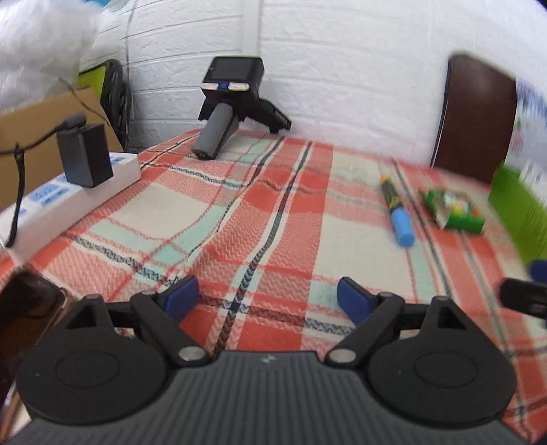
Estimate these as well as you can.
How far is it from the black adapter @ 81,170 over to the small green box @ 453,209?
37.1 centimetres.
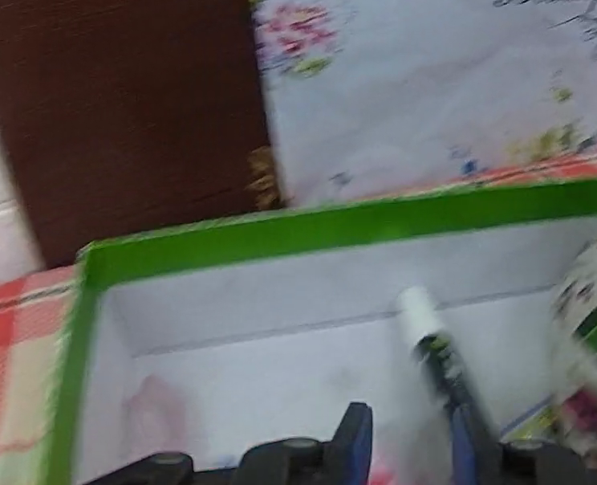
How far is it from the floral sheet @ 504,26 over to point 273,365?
25.8 centimetres.
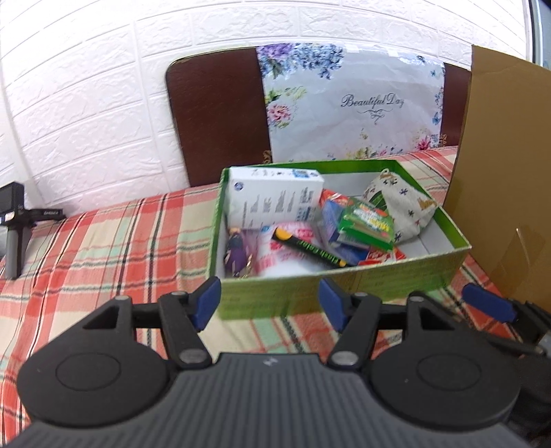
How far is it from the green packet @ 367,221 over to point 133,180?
44.0 centimetres.
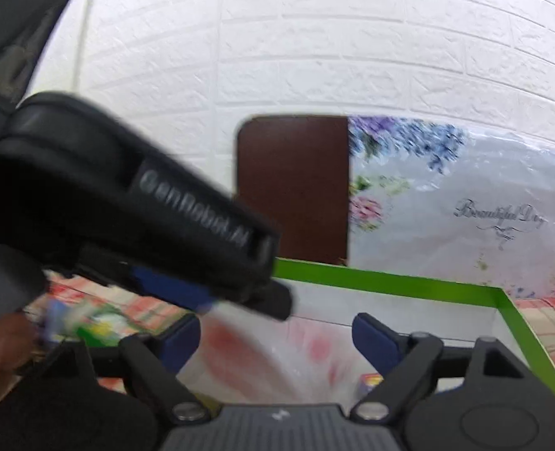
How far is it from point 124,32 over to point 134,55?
6.5 centimetres.
